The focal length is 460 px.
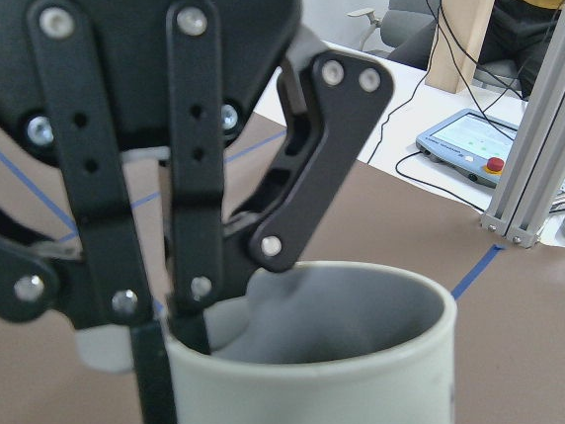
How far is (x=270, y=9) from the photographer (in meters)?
0.10

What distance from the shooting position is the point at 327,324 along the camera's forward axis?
15.3cm

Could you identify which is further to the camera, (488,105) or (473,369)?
(488,105)

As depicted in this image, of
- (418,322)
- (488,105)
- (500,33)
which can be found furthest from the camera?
(500,33)

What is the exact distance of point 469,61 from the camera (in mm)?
1171

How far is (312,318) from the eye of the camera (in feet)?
0.50

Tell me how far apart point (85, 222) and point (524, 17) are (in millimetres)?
1570

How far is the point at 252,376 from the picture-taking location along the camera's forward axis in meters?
0.09

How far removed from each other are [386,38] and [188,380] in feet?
8.21

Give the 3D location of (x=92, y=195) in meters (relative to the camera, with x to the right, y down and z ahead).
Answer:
(-0.040, -0.003, 0.095)

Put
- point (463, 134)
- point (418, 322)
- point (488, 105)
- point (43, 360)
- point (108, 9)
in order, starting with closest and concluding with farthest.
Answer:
1. point (108, 9)
2. point (418, 322)
3. point (43, 360)
4. point (463, 134)
5. point (488, 105)

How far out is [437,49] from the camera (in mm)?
1187

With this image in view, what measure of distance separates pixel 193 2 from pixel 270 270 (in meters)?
0.06

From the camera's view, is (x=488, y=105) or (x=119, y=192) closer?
(x=119, y=192)

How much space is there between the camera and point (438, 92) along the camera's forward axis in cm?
120.8

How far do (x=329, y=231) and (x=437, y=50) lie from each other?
32.04 inches

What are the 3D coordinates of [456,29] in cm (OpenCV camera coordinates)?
(43.3, -45.4, 113.7)

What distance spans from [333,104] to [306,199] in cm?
2.5

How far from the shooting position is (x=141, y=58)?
0.315ft

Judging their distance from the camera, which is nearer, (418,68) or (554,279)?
(554,279)

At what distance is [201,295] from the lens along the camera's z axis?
109 millimetres

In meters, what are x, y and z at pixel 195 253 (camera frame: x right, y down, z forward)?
(-0.020, 0.010, 0.106)

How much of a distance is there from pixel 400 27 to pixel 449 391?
2.43m
